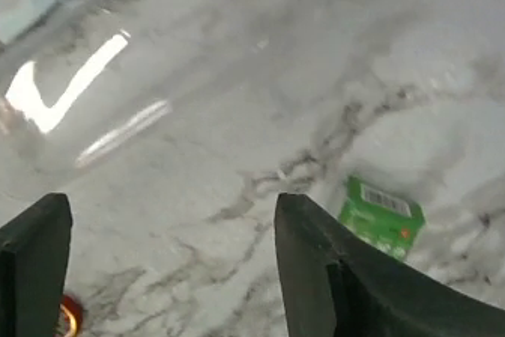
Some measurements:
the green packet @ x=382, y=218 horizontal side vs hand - right
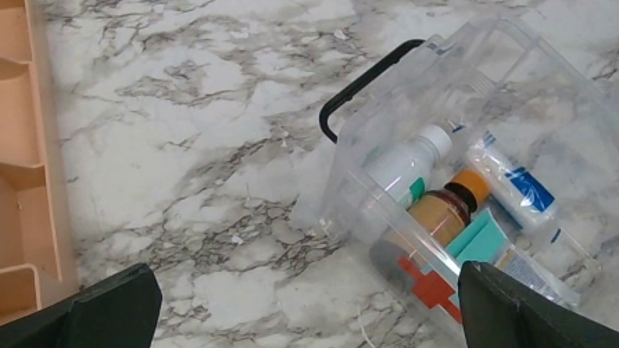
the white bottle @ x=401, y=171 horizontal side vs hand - right
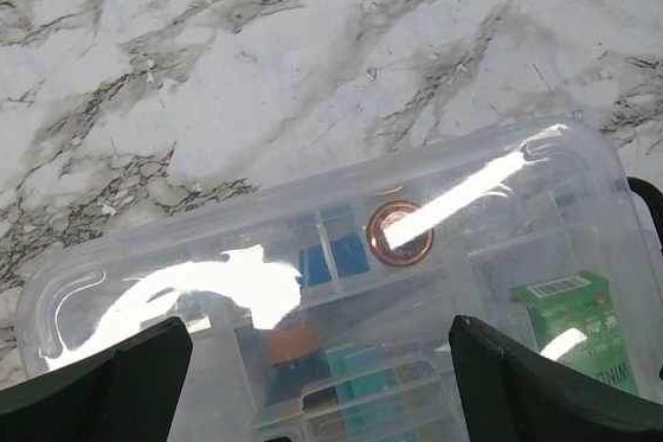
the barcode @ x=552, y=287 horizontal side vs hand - right
